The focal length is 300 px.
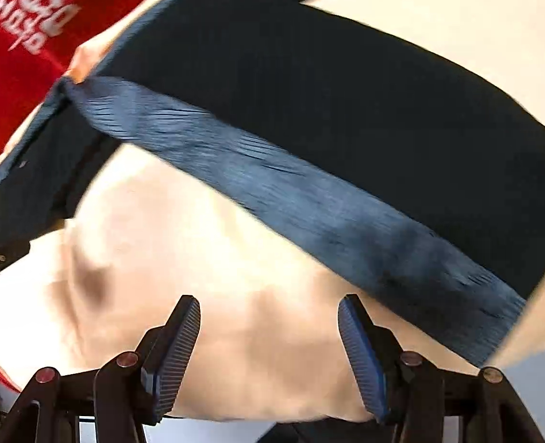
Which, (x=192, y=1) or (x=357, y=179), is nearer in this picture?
(x=357, y=179)

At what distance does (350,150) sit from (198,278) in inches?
5.26

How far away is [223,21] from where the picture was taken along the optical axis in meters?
0.213

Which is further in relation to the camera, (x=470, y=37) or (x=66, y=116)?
(x=66, y=116)

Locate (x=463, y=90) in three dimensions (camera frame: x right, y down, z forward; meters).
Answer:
(0.119, -0.081, 0.142)

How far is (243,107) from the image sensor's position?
0.634ft

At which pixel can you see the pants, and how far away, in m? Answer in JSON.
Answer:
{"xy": [348, 101], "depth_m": 0.168}

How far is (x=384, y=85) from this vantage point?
0.160 m

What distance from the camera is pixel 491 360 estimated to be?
133 millimetres

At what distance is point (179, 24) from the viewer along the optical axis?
23.5cm

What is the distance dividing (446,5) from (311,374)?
288 mm

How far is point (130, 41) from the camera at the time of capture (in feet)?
0.876

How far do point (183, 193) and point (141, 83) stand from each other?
12.8cm

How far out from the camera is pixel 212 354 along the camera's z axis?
0.194m

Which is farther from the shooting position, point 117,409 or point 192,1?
point 192,1

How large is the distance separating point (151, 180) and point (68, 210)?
0.449ft

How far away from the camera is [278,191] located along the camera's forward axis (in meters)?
0.181

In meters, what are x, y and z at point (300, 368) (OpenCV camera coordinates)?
(0.019, 0.099, 0.182)
